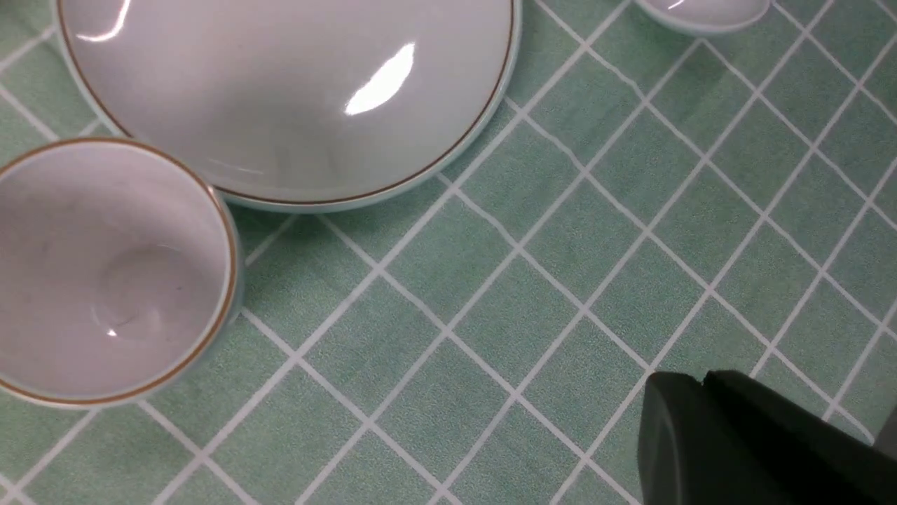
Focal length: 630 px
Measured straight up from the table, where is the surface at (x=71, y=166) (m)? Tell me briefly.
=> Its height is 0.066 meters.
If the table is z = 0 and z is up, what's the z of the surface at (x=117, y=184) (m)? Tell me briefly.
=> It's 0.053 meters up.
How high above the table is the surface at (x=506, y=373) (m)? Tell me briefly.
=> Its height is 0.000 meters.
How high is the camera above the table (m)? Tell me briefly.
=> The camera is at 0.254 meters.
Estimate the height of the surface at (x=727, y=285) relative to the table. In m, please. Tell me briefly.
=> It's 0.000 meters up.
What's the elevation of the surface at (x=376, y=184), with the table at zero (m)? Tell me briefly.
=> Its height is 0.017 meters.
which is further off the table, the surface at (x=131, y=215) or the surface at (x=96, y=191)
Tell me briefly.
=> The surface at (x=96, y=191) is higher.
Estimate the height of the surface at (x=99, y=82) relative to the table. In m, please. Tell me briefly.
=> Its height is 0.019 meters.
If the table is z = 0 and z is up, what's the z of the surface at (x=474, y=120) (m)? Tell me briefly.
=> It's 0.019 meters up.
